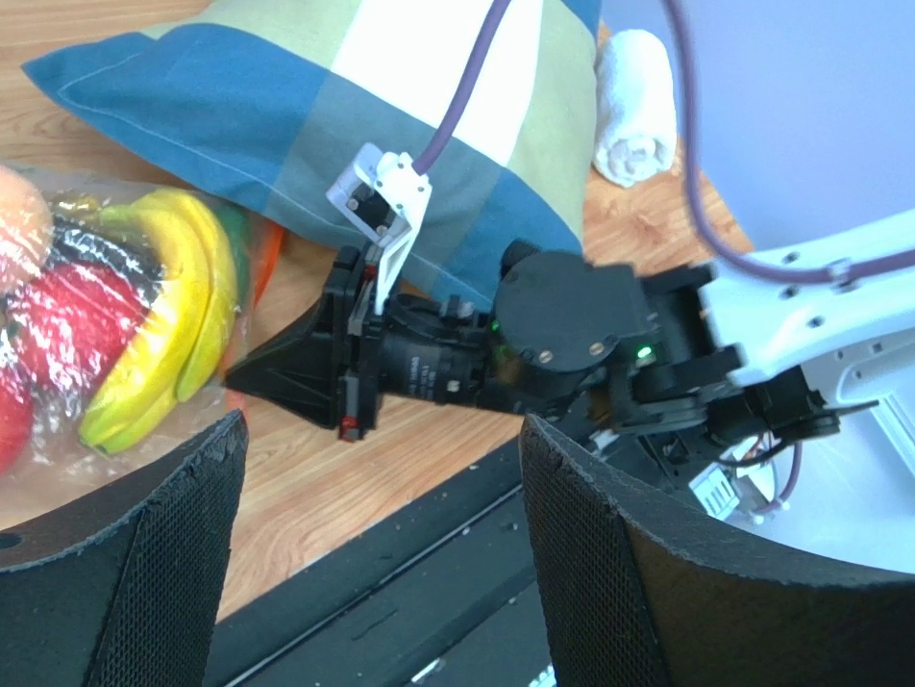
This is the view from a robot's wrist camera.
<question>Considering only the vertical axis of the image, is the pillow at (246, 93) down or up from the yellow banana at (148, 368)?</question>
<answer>Up</answer>
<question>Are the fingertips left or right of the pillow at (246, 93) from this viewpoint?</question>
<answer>Right</answer>
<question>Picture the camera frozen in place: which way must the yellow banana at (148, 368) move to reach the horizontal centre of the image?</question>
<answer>Right</answer>
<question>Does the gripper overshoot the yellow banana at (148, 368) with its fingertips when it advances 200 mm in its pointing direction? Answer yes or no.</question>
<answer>Yes</answer>
